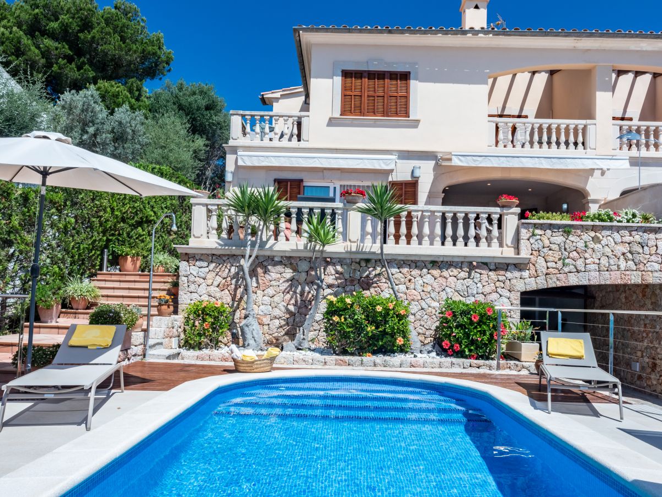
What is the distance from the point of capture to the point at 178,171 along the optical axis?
2387 centimetres

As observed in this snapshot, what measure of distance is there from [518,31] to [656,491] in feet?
49.6

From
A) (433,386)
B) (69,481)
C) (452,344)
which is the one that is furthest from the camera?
(452,344)

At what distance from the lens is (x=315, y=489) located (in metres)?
4.70

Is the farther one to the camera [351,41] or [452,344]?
[351,41]

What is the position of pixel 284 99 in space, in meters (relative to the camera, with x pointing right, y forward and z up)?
(-1.97, 20.42, 6.36)

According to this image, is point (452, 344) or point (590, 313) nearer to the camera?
point (452, 344)

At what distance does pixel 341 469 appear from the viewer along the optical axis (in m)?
5.17

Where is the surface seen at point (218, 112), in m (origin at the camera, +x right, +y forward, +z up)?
(-7.20, 30.62, 8.71)

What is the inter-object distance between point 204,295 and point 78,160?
6.30 meters

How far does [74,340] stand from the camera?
6.81 m

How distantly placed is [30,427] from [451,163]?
13056mm

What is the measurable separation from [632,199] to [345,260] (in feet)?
29.9

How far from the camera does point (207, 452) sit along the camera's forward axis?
5556 millimetres

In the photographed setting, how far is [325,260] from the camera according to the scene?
1198cm

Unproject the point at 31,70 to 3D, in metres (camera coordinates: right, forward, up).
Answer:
(-14.40, 22.95, 8.52)

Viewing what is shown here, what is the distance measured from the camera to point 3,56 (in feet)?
61.4

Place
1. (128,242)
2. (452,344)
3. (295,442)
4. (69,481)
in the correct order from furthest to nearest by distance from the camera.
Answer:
(128,242), (452,344), (295,442), (69,481)

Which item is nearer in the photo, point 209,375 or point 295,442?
point 295,442

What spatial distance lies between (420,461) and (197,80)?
101 feet

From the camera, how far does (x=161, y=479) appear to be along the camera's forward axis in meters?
4.79

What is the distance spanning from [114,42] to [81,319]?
1928cm

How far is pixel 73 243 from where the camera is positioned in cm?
1259
